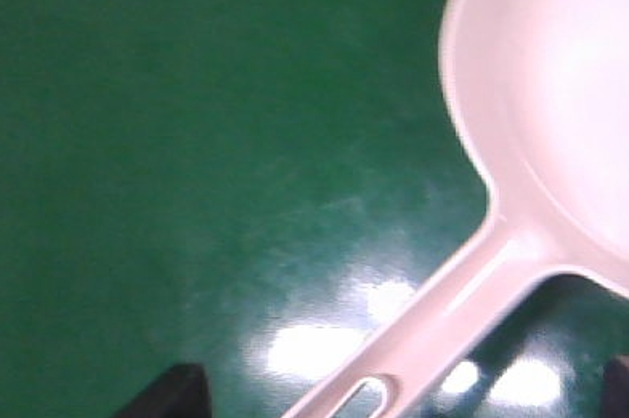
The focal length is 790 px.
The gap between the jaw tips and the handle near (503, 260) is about 6.6 inches.
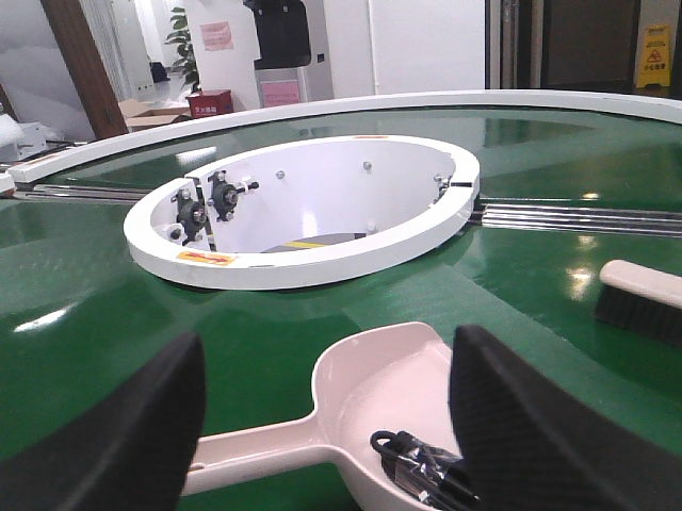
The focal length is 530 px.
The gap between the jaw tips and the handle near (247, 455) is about 9.1 inches.
